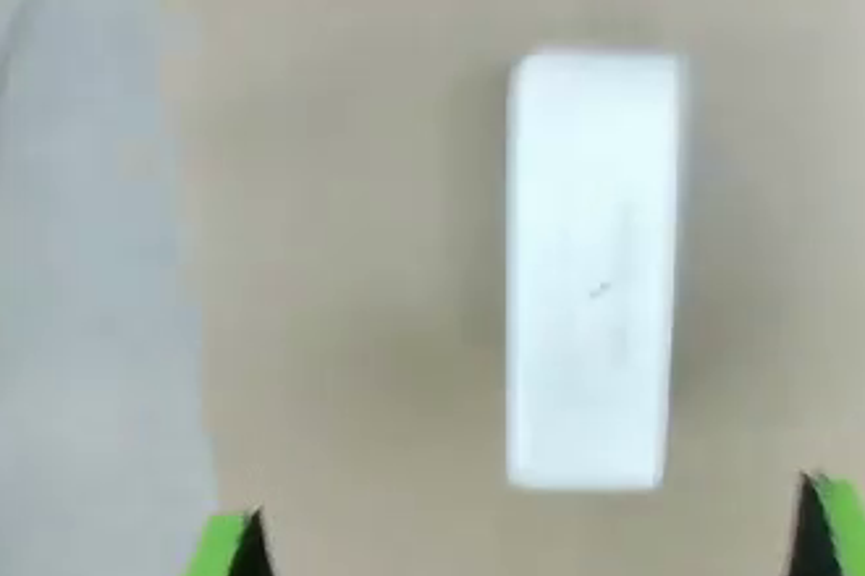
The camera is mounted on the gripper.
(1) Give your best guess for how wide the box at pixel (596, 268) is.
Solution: 5.0 cm
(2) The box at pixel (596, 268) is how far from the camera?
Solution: 27.4 cm
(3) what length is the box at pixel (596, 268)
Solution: 13.4 cm
